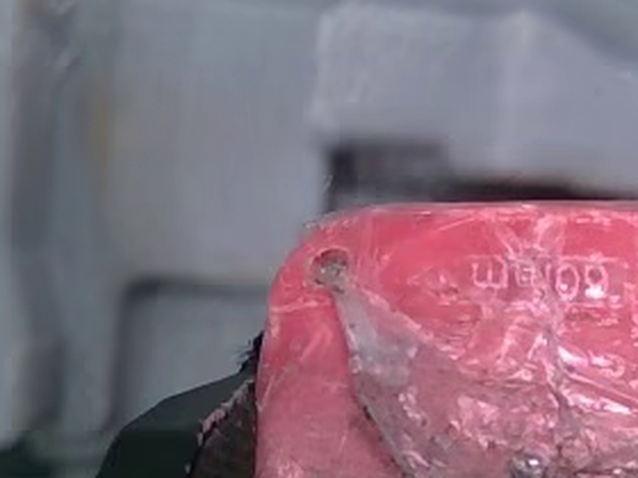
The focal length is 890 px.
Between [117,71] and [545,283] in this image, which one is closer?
[545,283]

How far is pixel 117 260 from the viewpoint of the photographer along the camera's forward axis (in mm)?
104

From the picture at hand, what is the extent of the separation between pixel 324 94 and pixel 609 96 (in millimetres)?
32

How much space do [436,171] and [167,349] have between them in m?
0.036

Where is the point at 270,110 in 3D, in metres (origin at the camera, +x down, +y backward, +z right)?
(-0.014, -0.105, -0.005)

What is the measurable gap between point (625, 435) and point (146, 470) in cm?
4.2

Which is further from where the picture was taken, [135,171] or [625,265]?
[135,171]

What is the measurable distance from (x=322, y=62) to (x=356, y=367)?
0.122 feet

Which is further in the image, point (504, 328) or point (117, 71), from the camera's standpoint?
point (117, 71)

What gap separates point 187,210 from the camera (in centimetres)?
10.4

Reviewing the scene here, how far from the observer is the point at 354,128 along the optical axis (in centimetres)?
10.3

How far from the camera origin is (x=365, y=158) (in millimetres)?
104

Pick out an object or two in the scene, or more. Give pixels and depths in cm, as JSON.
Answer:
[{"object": "rounded red tape measure", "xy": [538, 390], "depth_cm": 8.1}]

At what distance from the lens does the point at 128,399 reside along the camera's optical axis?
10.3cm

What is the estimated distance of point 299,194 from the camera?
0.104m

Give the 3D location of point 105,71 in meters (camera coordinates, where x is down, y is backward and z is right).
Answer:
(-0.018, -0.105, -0.023)

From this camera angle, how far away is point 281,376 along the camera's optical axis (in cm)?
9.0

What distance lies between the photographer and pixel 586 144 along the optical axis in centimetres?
10.1
